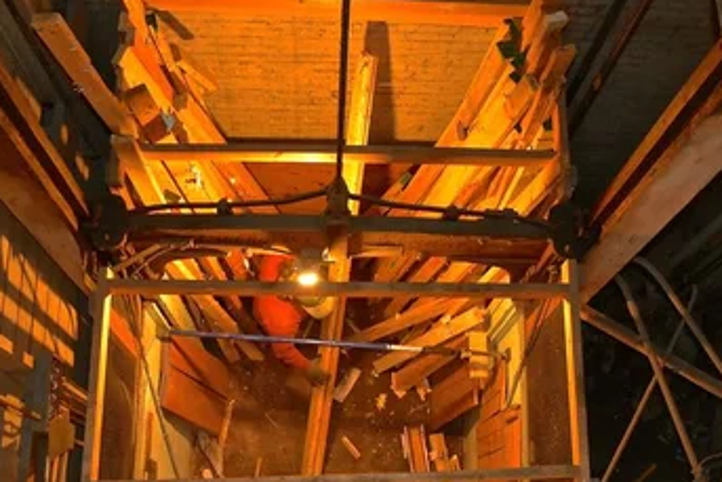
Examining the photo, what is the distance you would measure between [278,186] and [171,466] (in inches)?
111

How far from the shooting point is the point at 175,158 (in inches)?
208

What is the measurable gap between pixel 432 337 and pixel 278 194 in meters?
2.08

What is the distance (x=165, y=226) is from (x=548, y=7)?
9.30ft

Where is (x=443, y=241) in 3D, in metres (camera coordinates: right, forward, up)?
(0.52, 5.29, 0.00)

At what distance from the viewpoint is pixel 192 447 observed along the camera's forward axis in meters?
7.82

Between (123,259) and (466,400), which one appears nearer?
(123,259)

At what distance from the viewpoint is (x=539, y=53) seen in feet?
17.8

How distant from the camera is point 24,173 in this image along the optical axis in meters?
4.29

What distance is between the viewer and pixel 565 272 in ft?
17.2

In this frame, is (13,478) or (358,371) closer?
(13,478)

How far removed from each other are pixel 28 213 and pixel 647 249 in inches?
188

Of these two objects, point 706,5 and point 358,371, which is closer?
point 706,5

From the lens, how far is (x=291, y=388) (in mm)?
8744

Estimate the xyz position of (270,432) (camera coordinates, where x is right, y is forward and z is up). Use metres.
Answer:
(-0.95, 8.54, -2.02)

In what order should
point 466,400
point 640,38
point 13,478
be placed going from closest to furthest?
point 13,478 → point 640,38 → point 466,400

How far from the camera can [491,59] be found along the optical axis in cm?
619

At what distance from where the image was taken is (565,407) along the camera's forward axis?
5.29m

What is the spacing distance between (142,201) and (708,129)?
3.49m

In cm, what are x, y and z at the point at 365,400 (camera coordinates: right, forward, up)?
(4, 860, -169)

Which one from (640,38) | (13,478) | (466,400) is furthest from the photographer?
(466,400)

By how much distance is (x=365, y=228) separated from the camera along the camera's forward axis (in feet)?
16.5

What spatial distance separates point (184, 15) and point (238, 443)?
4.47 m
